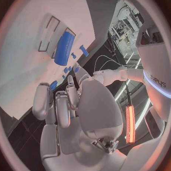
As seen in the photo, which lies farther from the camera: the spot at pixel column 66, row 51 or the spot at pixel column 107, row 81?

The spot at pixel column 107, row 81

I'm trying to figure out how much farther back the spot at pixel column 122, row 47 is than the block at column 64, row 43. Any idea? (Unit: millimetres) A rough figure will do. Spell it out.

Two thousand four hundred seventy-eight millimetres

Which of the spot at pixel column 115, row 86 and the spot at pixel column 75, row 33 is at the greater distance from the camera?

The spot at pixel column 115, row 86

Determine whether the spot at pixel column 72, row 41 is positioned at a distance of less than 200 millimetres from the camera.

Yes

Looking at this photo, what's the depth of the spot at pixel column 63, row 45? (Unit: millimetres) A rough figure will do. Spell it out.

Eighty-three millimetres

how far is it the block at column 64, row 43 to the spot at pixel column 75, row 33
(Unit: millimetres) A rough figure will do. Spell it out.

Sixty-three millimetres

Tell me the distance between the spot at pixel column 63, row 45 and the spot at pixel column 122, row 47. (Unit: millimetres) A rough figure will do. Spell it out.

Four thousand one hundred fifty-seven millimetres

